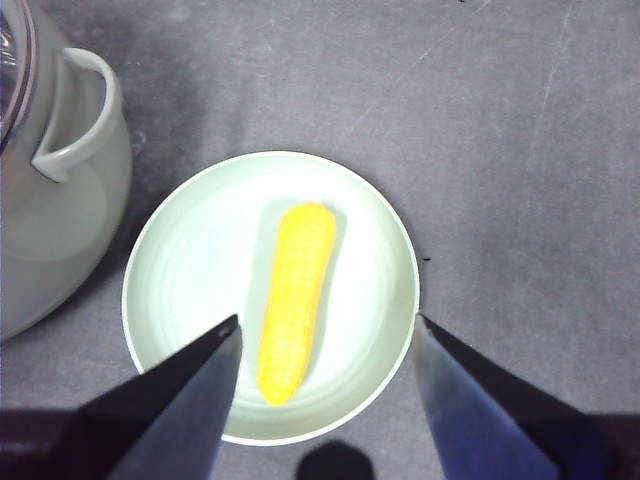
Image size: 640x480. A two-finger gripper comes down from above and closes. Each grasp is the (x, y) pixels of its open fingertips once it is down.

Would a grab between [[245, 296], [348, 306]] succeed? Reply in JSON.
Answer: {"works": true}

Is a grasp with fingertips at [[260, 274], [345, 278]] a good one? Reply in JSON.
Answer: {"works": true}

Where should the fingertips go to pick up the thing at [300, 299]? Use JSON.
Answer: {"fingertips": [[257, 298], [335, 308]]}

